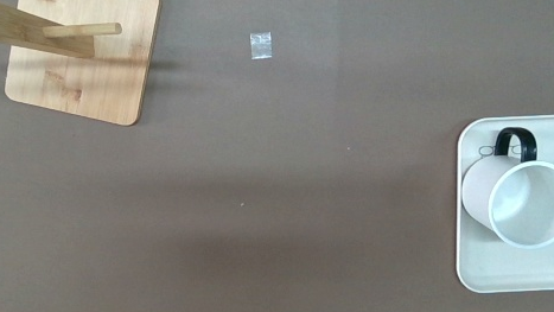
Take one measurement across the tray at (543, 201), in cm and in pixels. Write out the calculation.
Actual size ≈ 21.7 cm
Edges: (543, 116), (543, 288)
Apparent size = 288 − 116 = 172 px
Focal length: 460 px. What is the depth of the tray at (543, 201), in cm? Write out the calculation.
Depth = focal length × actual size / apparent size = 460 × 21.7 / 172 = 58.0 cm
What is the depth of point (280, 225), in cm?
56.7
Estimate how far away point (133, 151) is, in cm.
55.6
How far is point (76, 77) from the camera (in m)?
0.54
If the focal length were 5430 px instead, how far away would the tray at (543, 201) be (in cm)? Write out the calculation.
Depth = focal length × actual size / apparent size = 5430 × 21.7 / 172 = 685.1 cm
